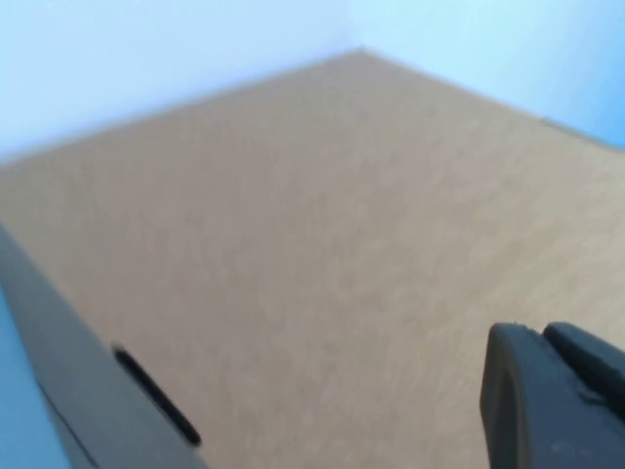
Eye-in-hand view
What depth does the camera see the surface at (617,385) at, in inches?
Roughly 3.4 in.
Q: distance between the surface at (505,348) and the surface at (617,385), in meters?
Roughly 0.018 m.
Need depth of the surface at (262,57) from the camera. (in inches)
Roughly 15.9 in.
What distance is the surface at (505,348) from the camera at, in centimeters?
Roughly 10.1 cm.
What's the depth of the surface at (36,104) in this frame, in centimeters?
Roughly 32.2 cm.
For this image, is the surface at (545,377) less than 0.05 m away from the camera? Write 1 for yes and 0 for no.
0
